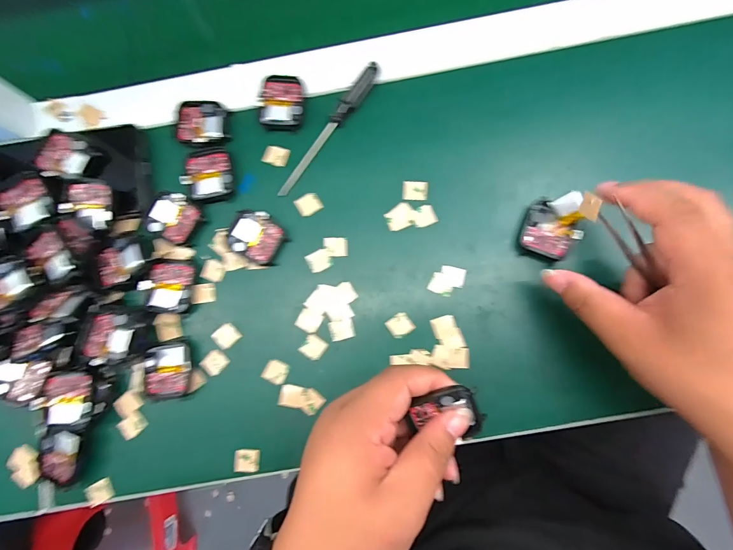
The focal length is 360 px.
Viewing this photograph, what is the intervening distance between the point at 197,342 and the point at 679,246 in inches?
12.75

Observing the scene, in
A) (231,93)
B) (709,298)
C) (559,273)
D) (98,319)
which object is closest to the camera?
(709,298)

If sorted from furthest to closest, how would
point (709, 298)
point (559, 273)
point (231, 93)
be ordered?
point (231, 93), point (559, 273), point (709, 298)

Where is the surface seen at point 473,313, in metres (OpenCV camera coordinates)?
(0.084, 0.030, 0.278)

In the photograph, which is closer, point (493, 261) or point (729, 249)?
point (729, 249)

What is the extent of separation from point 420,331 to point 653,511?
1.044 ft

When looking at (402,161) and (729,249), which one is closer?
(729,249)

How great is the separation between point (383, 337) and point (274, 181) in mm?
157

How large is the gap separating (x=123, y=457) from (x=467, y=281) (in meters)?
0.304

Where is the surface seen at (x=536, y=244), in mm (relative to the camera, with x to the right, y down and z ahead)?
(131, -24, 274)

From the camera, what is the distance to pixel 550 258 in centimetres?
27.5

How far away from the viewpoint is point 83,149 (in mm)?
289

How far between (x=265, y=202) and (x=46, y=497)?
0.284 metres

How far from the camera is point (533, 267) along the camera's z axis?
0.279m

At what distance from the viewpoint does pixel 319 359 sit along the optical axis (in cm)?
27.9

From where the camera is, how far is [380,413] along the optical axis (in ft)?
0.624

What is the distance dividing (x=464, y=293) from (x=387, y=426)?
0.421 ft

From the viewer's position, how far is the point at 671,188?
211 mm

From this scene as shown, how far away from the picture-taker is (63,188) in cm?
27.8

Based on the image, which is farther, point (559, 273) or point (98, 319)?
point (98, 319)

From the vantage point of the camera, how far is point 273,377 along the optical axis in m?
0.279

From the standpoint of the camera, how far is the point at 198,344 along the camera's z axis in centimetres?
28.5

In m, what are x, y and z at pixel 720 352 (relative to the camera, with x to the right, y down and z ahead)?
(0.185, 0.041, 0.186)
